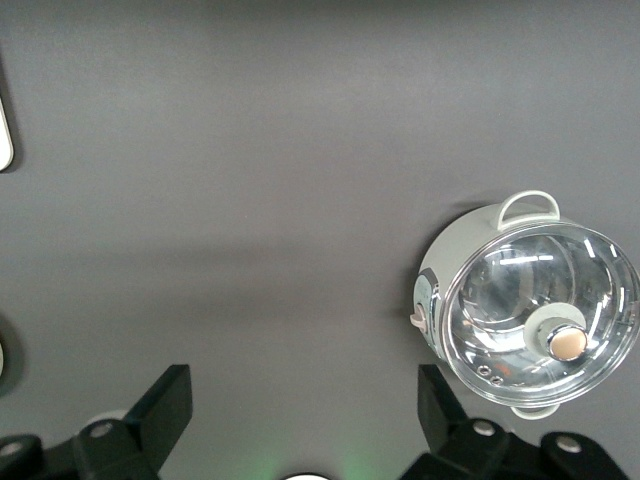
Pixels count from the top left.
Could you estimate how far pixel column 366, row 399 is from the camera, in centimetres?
approximately 64.6 centimetres

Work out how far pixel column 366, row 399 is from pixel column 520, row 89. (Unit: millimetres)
approximately 525 millimetres

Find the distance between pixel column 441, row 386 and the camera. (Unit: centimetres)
approximately 13.0 centimetres

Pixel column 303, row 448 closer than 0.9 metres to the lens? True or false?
true

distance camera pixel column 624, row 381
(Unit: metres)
approximately 0.638 metres

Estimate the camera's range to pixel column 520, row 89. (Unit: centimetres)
approximately 52.1 centimetres

